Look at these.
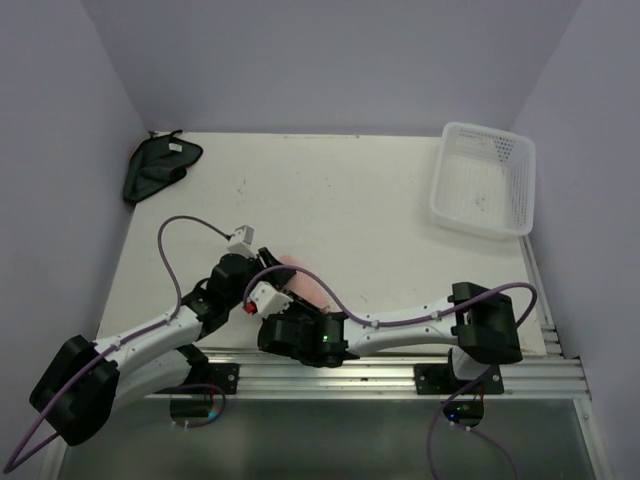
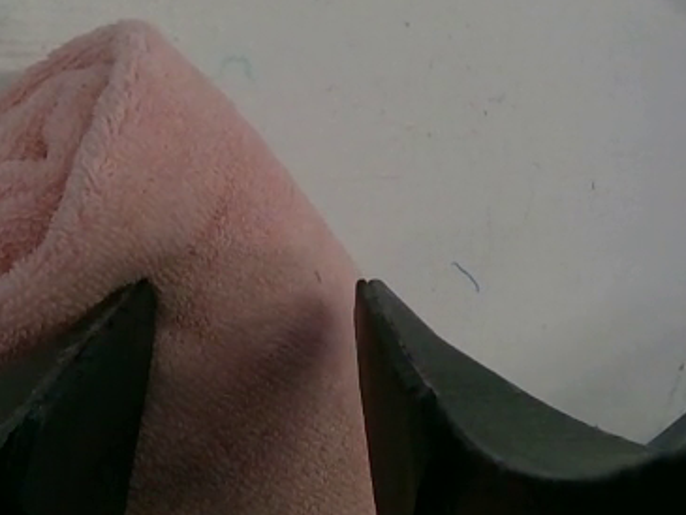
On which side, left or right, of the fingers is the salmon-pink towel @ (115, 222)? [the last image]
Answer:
Left.
